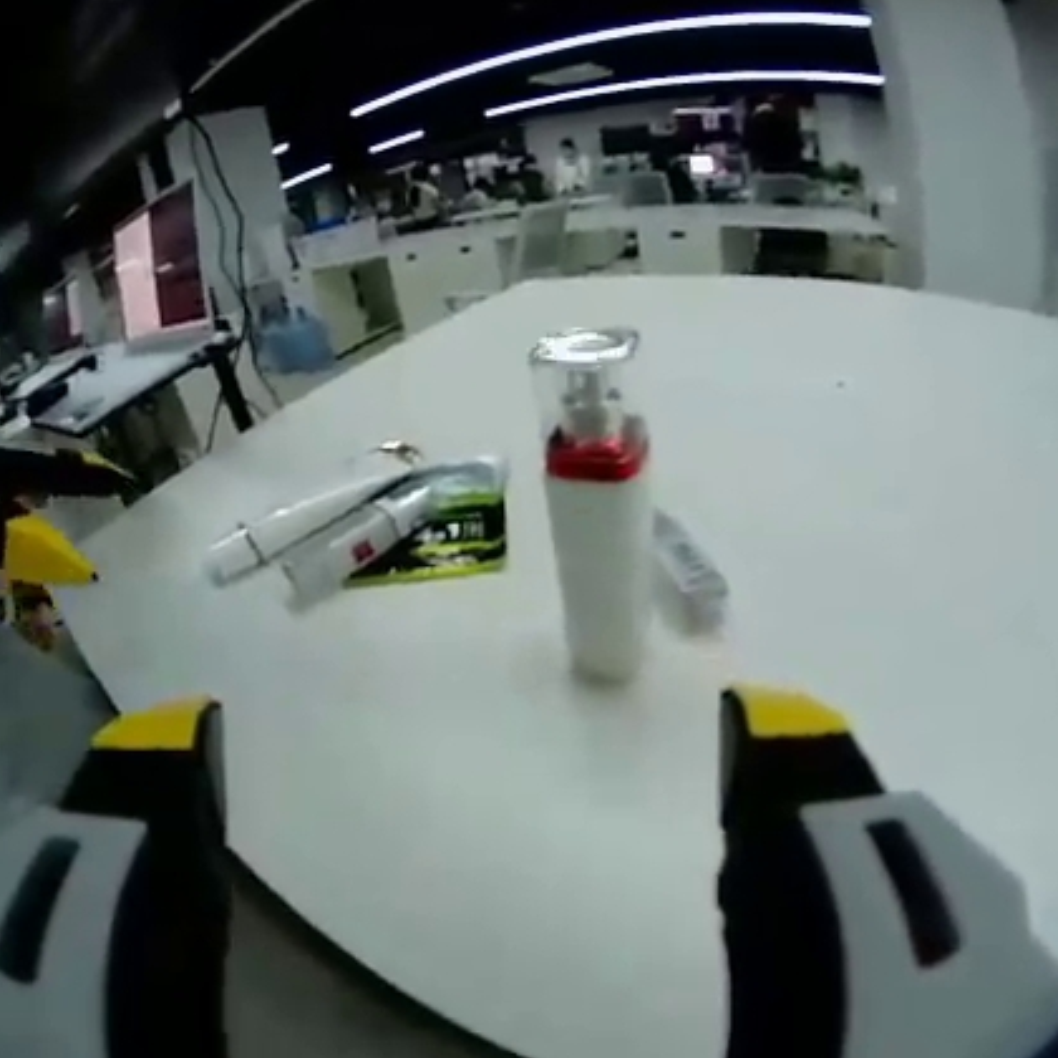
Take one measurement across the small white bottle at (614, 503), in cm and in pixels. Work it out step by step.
True span ≈ 4.0 cm
Edge pixels: (550, 511), (650, 500)
Span in pixels = √((650 - 550)² + (511 - 500)²) = 101 px
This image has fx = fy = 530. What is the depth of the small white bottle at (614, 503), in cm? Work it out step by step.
Depth = focal length · true span / span in pixels = 530 · 4.0 / 101 = 21.0 cm
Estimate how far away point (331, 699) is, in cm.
26.9
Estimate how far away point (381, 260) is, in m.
3.727
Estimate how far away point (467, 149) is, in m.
5.077
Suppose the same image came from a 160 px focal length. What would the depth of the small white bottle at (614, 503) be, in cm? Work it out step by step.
Depth = focal length · true span / span in pixels = 160 · 4.0 / 101 = 6.3 cm
